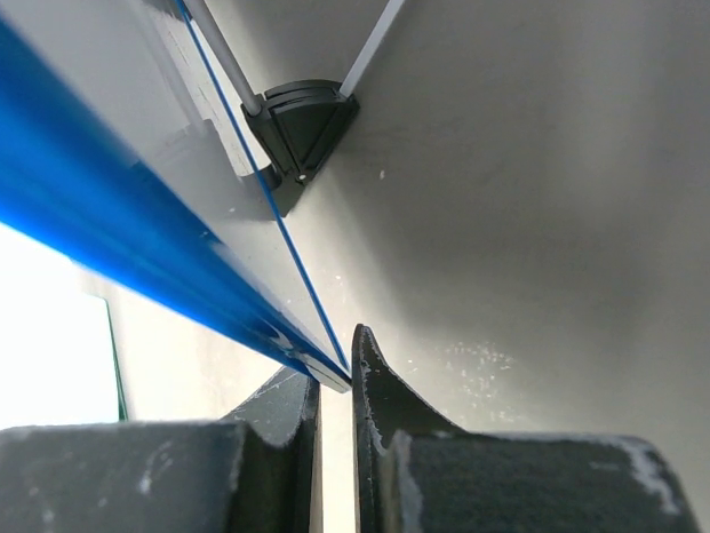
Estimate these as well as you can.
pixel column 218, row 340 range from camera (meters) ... 0.305
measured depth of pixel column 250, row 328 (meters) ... 0.082
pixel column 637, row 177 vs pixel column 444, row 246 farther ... pixel column 444, row 246
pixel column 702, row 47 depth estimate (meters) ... 0.090
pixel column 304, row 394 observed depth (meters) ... 0.095
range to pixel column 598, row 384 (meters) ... 0.116
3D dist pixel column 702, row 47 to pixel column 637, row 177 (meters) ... 0.027
